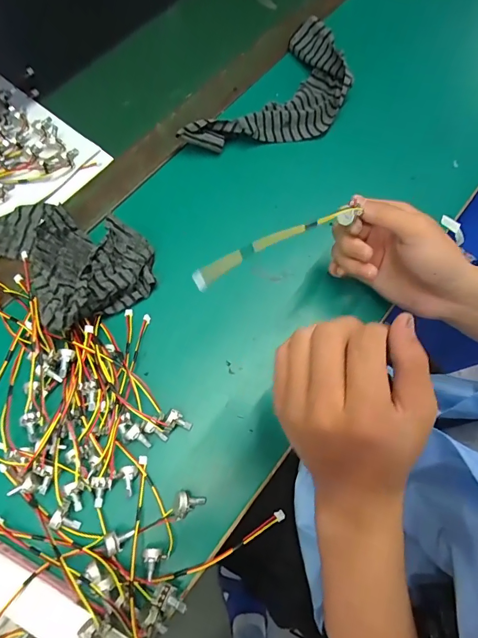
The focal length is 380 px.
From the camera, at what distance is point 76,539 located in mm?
313

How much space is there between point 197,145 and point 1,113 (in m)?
0.24

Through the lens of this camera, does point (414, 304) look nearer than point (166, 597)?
No

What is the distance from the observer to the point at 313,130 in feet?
1.55

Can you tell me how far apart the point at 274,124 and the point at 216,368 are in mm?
301

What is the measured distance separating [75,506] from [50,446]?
5.4cm

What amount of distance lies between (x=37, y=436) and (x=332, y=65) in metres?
0.53

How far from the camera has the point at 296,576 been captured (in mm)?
464

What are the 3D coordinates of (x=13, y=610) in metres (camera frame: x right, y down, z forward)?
(-0.165, 0.213, 0.280)

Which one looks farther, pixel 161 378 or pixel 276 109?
pixel 276 109

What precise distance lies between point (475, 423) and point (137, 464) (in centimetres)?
30.0

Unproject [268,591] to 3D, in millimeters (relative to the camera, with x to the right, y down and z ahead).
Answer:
(36, 339, 476)

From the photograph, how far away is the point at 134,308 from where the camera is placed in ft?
1.26

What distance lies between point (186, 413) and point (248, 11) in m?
0.66

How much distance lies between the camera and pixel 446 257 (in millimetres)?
309

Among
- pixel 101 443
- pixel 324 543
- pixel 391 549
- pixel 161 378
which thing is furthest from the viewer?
pixel 161 378

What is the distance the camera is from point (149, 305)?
38.7cm

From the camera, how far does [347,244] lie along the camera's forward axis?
338 mm

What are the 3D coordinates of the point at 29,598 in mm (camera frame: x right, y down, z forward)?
(-155, 207, 282)

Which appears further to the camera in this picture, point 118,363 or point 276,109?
point 276,109

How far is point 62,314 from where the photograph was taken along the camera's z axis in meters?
0.32

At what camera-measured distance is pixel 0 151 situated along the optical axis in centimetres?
44.3

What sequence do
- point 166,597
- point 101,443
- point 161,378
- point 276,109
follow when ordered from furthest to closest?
1. point 276,109
2. point 161,378
3. point 101,443
4. point 166,597
